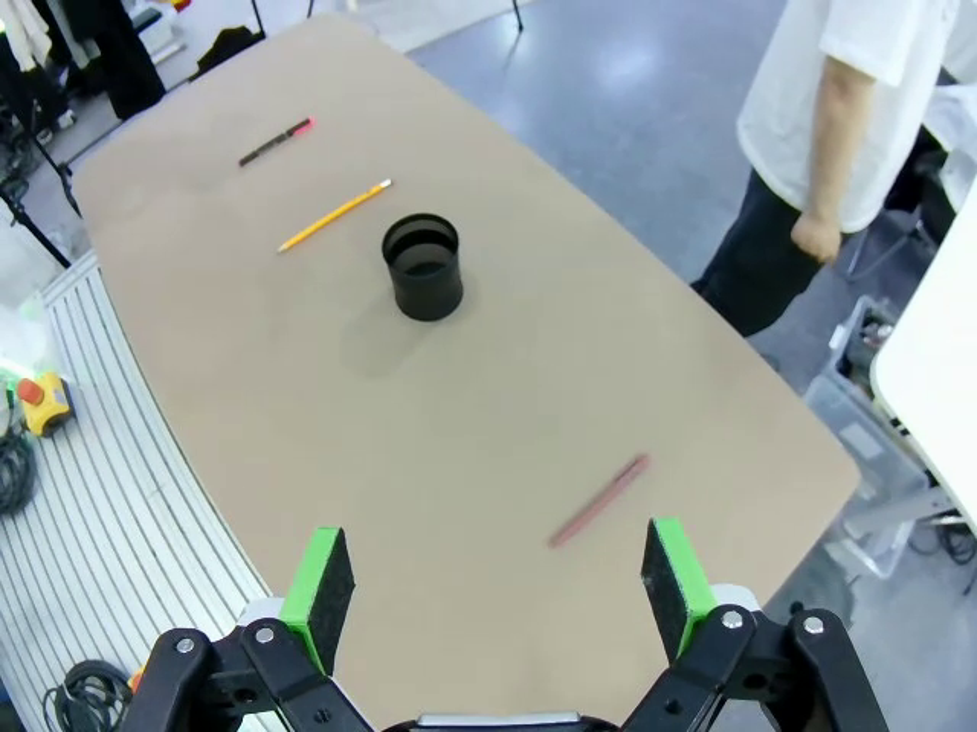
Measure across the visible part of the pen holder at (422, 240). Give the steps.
Physical size ≈ 12.1 cm
Opposite edges: (418, 214), (425, 320)
Size in pixels = √((425 − 418)² + (320 − 214)²) = 106 px
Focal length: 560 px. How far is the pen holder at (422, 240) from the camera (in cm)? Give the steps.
Distance from the camera = focal length × physical size ÷ size in pixels = 560 × 12.1 ÷ 106 = 63.9 cm
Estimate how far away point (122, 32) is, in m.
1.33
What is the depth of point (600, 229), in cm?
68.9
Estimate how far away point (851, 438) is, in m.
1.46
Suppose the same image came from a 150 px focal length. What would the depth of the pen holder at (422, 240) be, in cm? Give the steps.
Distance from the camera = focal length × physical size ÷ size in pixels = 150 × 12.1 ÷ 106 = 17.1 cm
